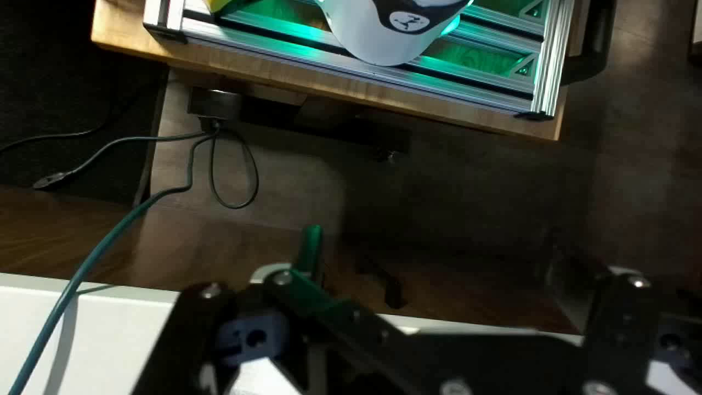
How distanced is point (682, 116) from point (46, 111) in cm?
213.0

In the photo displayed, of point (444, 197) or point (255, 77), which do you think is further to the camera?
point (444, 197)

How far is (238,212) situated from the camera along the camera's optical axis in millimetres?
1211

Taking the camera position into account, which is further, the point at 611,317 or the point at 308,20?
the point at 308,20

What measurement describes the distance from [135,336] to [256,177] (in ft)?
2.885

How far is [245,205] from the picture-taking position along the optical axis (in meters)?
1.212

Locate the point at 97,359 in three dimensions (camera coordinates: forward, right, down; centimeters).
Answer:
(35.7, -22.7, 14.2)

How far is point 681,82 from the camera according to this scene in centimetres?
155.9

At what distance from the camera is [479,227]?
1.391 meters

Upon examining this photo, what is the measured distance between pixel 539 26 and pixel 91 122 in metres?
1.058

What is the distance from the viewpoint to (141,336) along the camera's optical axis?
1.197ft

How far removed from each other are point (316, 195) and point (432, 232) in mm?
412

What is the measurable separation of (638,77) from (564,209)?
58.4 cm

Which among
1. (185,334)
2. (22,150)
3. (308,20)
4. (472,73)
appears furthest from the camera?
(22,150)

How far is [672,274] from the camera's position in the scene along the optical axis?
1.605 m

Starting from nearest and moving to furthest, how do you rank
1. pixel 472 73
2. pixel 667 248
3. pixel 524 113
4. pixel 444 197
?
pixel 472 73 < pixel 524 113 < pixel 444 197 < pixel 667 248

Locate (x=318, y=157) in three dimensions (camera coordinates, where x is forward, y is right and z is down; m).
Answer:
(1.254, -0.111, -0.131)

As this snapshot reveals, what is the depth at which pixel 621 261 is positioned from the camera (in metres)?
1.540

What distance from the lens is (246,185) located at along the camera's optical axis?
120.4 cm

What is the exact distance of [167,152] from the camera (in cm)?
113.8

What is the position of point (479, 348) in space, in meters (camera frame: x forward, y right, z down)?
(0.091, 0.028, 0.034)

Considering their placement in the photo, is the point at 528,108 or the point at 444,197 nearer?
the point at 528,108

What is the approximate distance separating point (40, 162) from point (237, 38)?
0.882m
